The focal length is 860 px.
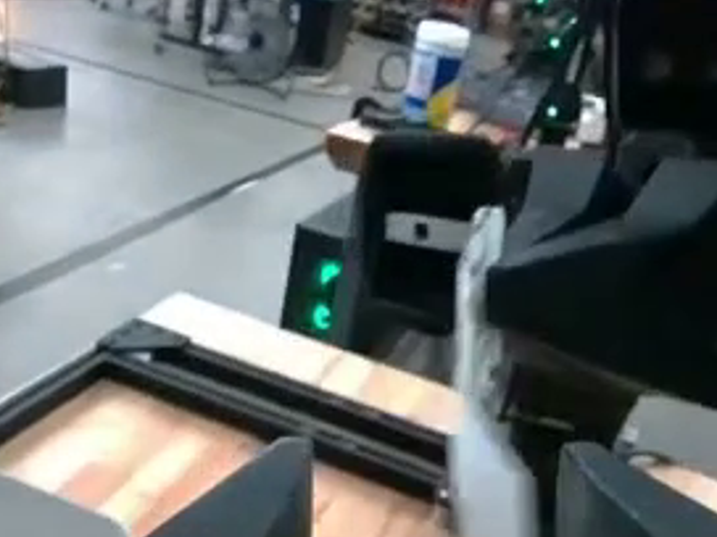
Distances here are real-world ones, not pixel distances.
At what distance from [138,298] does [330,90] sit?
10.192 ft

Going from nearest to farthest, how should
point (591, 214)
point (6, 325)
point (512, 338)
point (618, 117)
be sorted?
point (512, 338), point (591, 214), point (618, 117), point (6, 325)

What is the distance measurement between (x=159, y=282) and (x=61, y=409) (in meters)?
2.239

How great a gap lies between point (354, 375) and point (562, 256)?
63.1 centimetres

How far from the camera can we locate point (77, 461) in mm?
618

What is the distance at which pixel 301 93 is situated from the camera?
542.4 centimetres

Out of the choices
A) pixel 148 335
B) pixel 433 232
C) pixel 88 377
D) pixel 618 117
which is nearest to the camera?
pixel 618 117

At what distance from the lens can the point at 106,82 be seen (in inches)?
201.17

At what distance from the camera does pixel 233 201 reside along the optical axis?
12.256ft

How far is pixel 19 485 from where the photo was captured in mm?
464

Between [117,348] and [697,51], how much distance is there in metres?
0.609

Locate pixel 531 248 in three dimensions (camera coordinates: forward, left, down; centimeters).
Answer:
(18.0, -3.6, -0.4)

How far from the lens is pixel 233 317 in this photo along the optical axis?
2.832 feet

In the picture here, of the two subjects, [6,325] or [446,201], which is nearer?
[446,201]

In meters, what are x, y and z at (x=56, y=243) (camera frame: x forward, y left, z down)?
(3.017, 1.055, -0.083)

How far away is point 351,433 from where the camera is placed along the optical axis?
0.702 meters

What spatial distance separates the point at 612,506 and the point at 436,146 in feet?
0.628

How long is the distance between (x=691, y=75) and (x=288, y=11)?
5479 millimetres

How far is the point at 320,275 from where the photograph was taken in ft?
7.112

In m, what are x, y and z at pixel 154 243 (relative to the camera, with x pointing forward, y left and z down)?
(3.164, 0.748, -0.087)

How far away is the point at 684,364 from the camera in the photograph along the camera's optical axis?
203 millimetres

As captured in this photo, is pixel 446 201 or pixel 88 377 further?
pixel 88 377

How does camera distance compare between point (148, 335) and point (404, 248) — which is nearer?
point (404, 248)
